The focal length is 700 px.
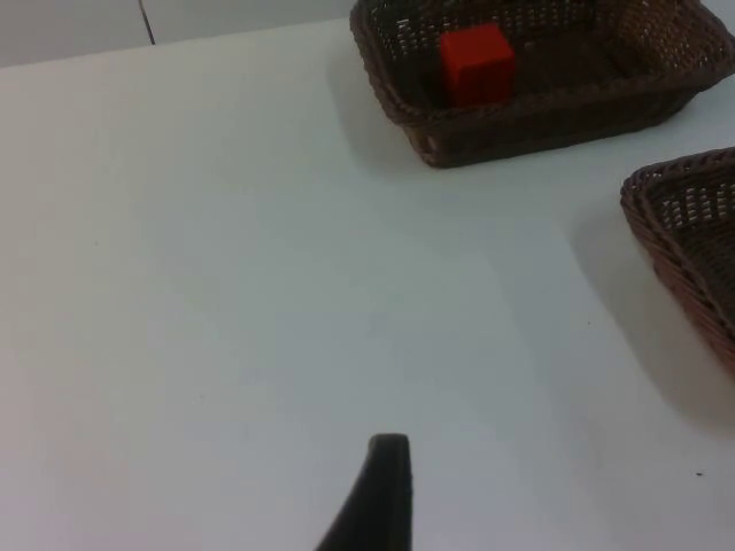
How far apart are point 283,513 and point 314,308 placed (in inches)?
5.89

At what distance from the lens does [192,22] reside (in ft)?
2.361

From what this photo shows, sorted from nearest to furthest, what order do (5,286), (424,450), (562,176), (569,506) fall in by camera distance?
(569,506), (424,450), (5,286), (562,176)

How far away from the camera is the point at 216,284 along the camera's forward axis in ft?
1.711

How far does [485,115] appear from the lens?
0.520m

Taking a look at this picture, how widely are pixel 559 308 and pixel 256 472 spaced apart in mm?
232

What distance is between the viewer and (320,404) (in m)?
0.452

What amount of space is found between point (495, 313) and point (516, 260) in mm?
54

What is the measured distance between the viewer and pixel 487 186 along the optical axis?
0.574 m

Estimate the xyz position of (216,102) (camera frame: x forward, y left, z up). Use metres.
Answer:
(0.664, 0.146, 0.174)

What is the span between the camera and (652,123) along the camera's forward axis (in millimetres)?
598

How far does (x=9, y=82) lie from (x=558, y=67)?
0.529 meters

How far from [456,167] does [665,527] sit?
12.51 inches

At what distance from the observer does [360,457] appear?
428mm

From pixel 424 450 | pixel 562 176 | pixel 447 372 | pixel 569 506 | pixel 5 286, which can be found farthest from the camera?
pixel 562 176

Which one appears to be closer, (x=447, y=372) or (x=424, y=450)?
(x=424, y=450)

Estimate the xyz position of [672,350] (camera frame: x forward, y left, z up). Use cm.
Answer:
(46.6, -19.7, -4.1)

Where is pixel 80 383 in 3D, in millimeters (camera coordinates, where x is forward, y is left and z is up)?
(471, 193, -63)

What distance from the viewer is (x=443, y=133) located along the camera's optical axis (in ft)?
1.728

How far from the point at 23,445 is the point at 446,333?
27.9 cm

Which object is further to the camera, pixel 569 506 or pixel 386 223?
pixel 386 223

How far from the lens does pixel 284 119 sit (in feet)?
2.111
